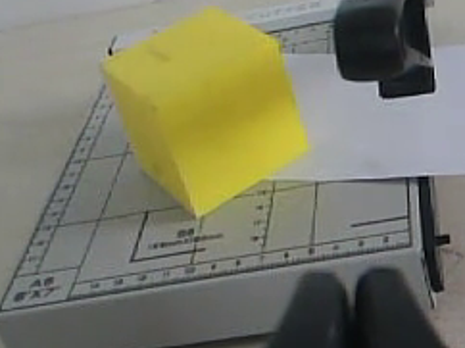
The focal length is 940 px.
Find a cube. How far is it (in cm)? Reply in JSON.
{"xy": [206, 104], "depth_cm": 39.2}
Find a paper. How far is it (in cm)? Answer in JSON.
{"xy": [458, 129], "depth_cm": 41.9}
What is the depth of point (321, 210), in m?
0.394
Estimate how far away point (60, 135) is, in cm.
57.8
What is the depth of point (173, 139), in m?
0.389
